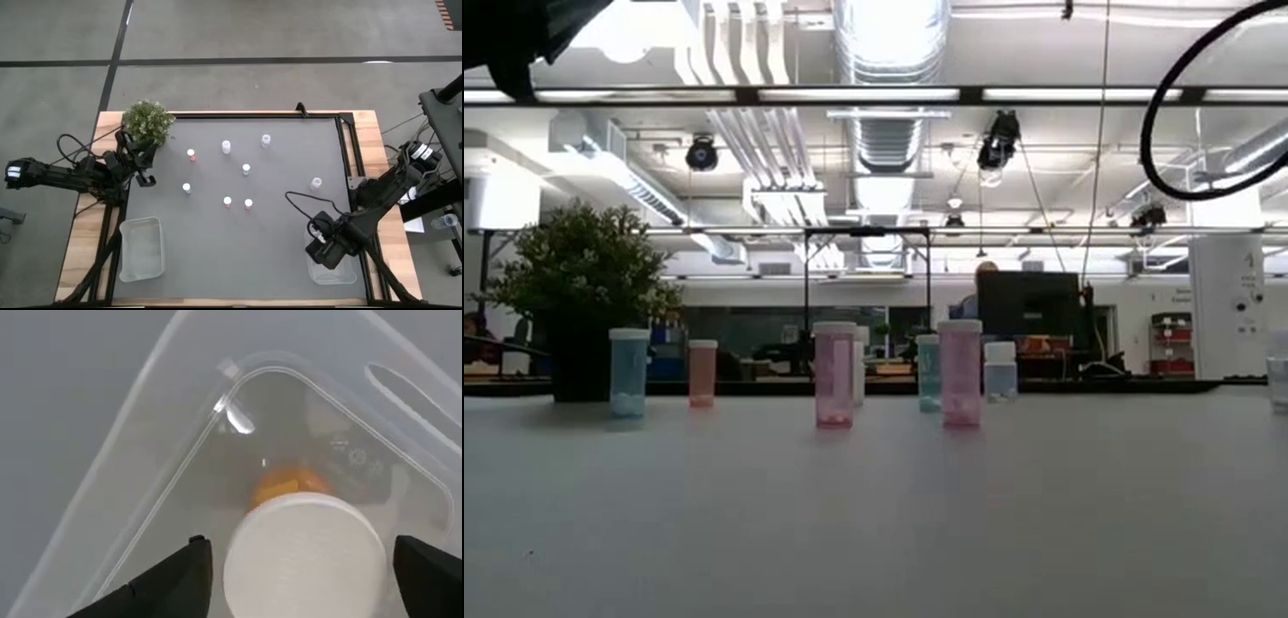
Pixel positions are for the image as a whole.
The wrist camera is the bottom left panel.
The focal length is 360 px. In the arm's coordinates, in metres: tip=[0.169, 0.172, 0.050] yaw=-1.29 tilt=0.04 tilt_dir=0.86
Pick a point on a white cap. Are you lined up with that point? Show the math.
White cap: at (305, 566)
Where the gripper would land: (312, 555)
Error right in the image ≈ -0.003 m
Error up in the image ≈ 0.004 m
Image right, in the arm's axes = (cos(yaw), sin(yaw)) = (cos(-1.29), sin(-1.29)) = (0.277, -0.961)
Image up, in the arm's axes = (-sin(yaw), cos(yaw)) = (0.961, 0.277)
Move = error right · image right + error up · image up = -0.003 · (0.277, -0.961) + 0.004 · (0.961, 0.277) = (0.003, 0.004) m
Target = tip + move = (0.169, 0.172) + (0.003, 0.004) = (0.172, 0.176) m
Length of the move = √(0.003² + 0.004²) = 0.005 m
Lined up (within 0.02 m)? 0.005 < 0.02, so yes
